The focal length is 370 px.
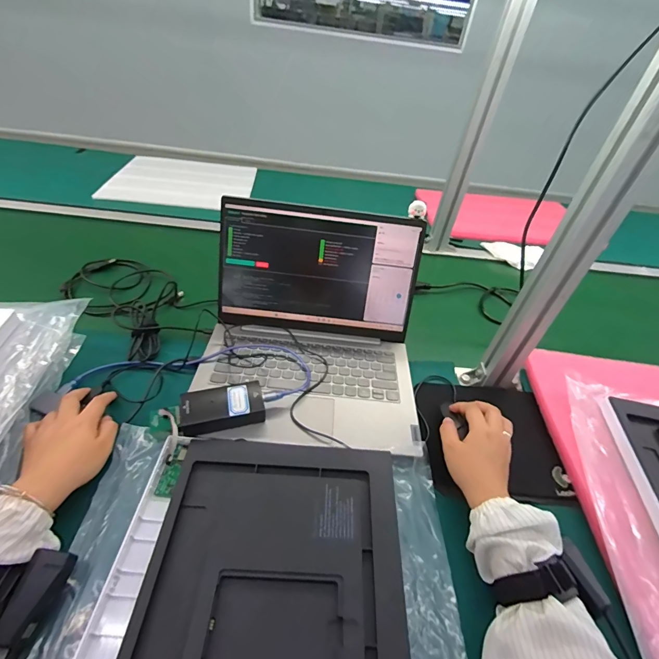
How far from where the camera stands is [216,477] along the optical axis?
1.389 feet

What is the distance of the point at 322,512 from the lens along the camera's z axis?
398 millimetres

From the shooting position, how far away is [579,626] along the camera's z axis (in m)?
0.317

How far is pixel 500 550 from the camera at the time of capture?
0.371m

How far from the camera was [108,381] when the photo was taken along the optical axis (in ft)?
1.706

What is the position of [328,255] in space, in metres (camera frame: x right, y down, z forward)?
(-0.001, -0.119, 0.590)

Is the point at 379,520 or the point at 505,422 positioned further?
the point at 505,422

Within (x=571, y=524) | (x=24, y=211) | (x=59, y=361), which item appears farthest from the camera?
(x=24, y=211)

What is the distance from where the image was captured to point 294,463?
441 mm

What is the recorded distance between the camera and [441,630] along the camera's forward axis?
1.161ft

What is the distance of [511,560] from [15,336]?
633 millimetres

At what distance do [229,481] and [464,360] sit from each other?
0.489 m

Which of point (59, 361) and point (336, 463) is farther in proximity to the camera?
point (59, 361)

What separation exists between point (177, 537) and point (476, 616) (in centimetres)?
31.6

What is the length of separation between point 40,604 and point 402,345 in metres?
0.533

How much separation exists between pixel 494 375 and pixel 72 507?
576 millimetres

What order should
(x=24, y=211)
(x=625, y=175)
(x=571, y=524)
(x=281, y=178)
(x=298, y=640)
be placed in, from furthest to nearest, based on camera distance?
1. (x=281, y=178)
2. (x=24, y=211)
3. (x=571, y=524)
4. (x=625, y=175)
5. (x=298, y=640)

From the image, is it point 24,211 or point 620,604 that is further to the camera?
point 24,211

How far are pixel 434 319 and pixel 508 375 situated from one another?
0.224 meters

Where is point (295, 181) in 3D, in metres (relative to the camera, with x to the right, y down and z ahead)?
(-0.114, -0.491, 1.223)

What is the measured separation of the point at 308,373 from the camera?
0.558m

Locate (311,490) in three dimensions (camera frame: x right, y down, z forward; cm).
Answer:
(-2.1, 18.1, 41.4)

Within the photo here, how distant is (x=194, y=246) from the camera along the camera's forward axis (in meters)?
0.929
